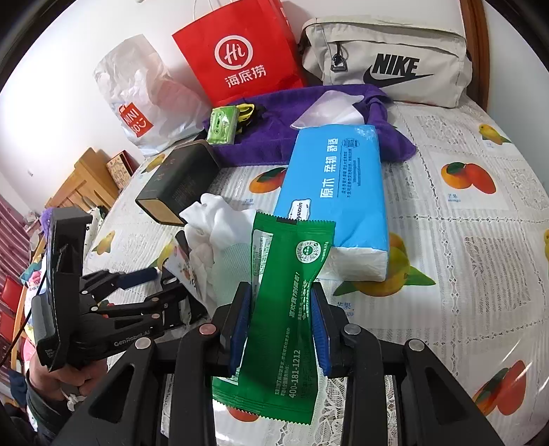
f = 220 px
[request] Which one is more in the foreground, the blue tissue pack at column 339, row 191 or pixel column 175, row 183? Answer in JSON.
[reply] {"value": "blue tissue pack at column 339, row 191"}
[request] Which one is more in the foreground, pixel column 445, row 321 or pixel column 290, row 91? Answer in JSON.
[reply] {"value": "pixel column 445, row 321"}
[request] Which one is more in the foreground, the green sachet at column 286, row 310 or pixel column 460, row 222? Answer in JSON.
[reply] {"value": "green sachet at column 286, row 310"}
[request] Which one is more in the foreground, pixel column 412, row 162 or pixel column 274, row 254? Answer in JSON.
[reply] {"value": "pixel column 274, row 254"}
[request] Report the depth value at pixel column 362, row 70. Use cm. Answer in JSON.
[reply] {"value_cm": 30.1}
